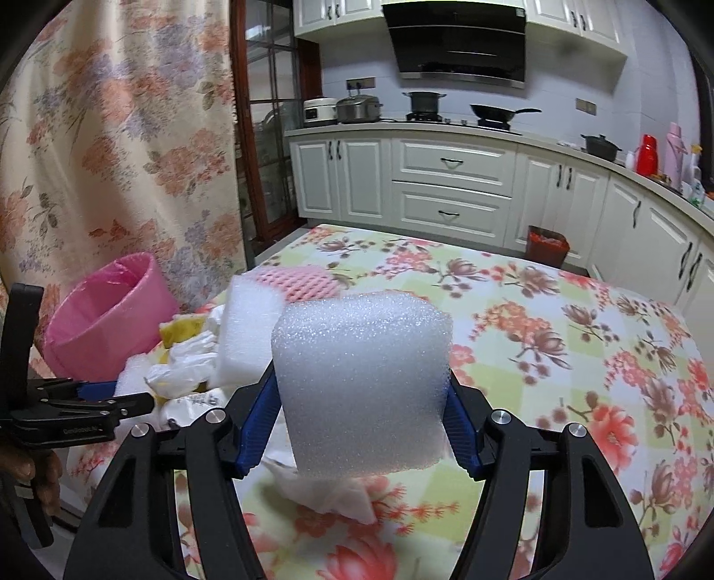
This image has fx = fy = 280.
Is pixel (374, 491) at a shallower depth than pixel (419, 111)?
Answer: yep
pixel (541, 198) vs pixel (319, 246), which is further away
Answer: pixel (541, 198)
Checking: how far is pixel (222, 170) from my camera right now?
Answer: Roughly 574 millimetres from the viewpoint.
